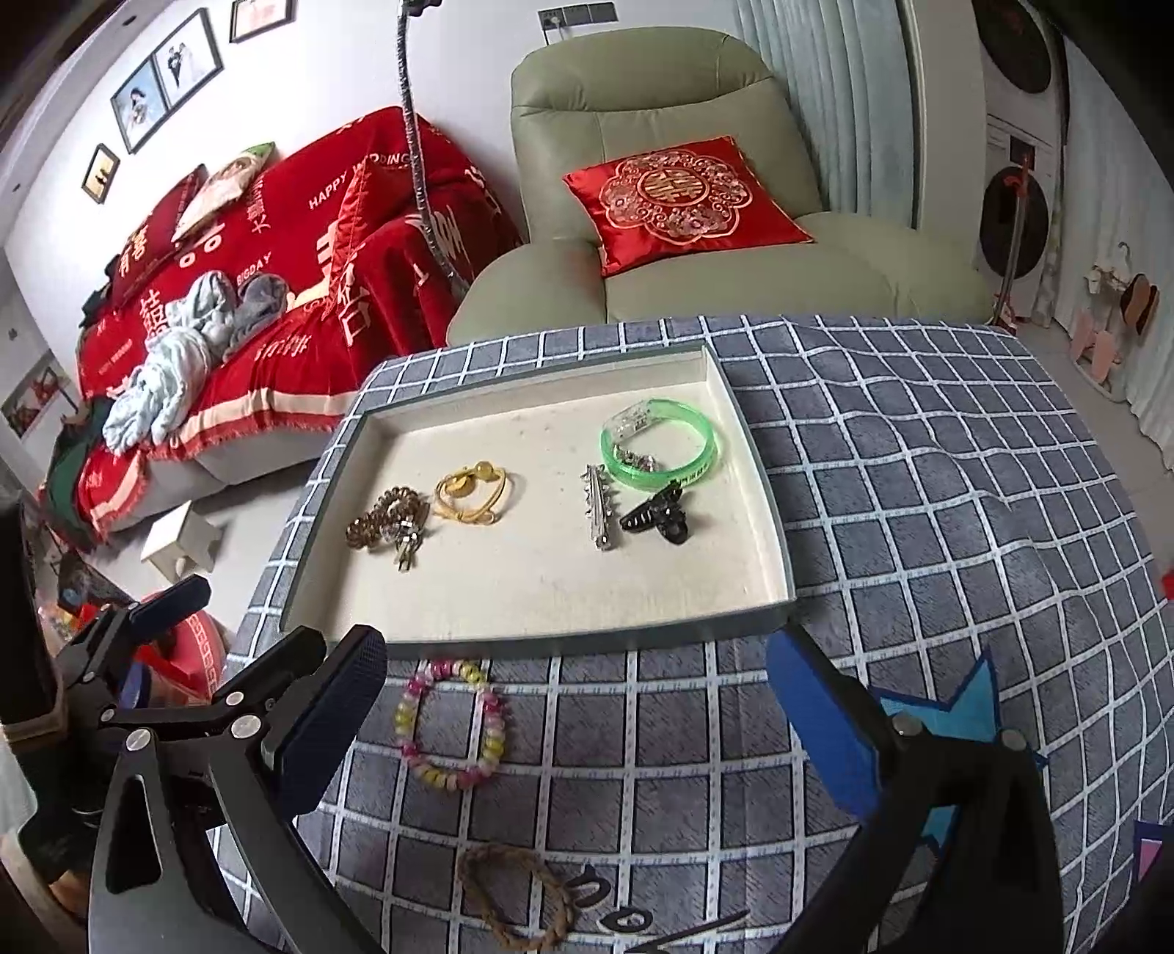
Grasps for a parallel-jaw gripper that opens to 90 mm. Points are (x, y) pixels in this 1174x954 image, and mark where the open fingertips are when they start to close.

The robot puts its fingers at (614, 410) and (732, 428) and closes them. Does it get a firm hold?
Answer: No

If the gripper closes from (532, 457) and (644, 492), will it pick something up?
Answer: No

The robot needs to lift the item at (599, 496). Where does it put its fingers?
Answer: [[591, 457], [721, 474]]

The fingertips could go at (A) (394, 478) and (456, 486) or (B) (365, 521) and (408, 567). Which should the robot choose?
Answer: B

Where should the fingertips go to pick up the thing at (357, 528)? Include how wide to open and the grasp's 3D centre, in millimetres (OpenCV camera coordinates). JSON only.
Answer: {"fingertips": [[366, 510], [373, 564]], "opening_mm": 53, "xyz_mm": [-145, 24, 296]}

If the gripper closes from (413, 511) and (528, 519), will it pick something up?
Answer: No

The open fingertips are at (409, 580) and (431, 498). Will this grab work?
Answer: No

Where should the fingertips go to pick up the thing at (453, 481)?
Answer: [[461, 542], [489, 458]]

